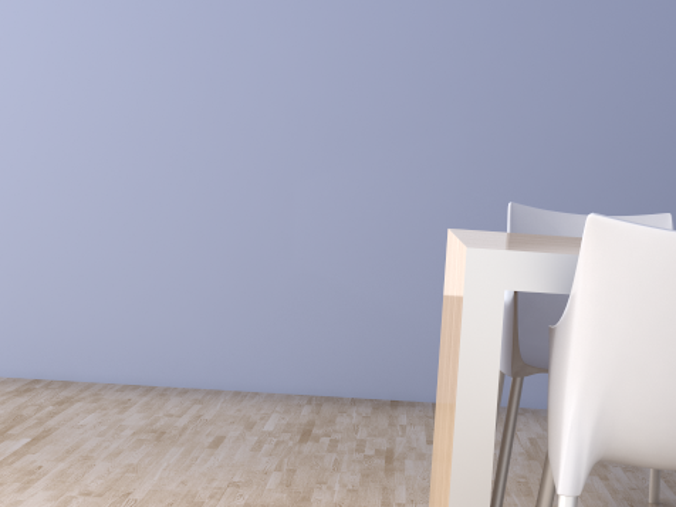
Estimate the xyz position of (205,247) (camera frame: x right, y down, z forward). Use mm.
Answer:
(-495, -23, 4838)

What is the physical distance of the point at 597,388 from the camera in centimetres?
187

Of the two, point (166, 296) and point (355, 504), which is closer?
point (355, 504)

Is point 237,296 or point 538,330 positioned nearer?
point 538,330

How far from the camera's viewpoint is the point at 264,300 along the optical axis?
4837 millimetres

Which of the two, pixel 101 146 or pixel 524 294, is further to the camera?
pixel 101 146

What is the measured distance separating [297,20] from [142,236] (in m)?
1.00

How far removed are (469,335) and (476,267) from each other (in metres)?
0.11

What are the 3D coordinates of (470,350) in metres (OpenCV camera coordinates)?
(0.22, 0.16, 2.09)

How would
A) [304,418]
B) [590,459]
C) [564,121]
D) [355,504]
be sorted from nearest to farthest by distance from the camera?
[590,459] < [355,504] < [304,418] < [564,121]

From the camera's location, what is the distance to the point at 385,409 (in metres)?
4.61

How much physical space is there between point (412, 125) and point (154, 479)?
6.22 ft

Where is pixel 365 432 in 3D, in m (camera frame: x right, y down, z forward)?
(0.09, 0.59, 4.17)

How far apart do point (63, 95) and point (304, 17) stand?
94 cm

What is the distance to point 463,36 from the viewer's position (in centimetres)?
474

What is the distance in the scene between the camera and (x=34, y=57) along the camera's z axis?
4.84m

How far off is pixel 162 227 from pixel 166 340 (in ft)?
1.39

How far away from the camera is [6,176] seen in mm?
4867

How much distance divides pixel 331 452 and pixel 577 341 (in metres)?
2.05

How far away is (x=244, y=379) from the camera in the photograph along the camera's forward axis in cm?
486

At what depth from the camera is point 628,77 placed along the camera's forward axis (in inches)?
186

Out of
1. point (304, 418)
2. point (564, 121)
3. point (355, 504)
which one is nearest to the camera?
point (355, 504)

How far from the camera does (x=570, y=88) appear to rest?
4.73m
